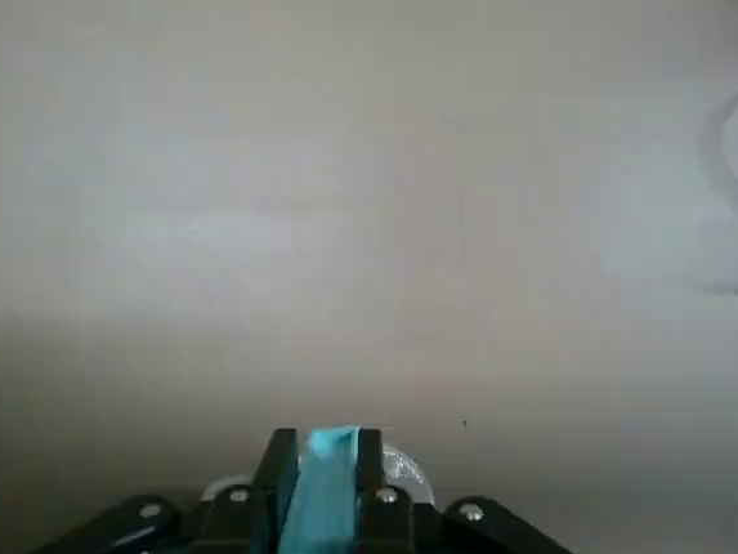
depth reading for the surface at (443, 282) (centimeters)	42
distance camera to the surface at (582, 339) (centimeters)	42
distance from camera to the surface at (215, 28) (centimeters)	45
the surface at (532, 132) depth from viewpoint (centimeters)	45
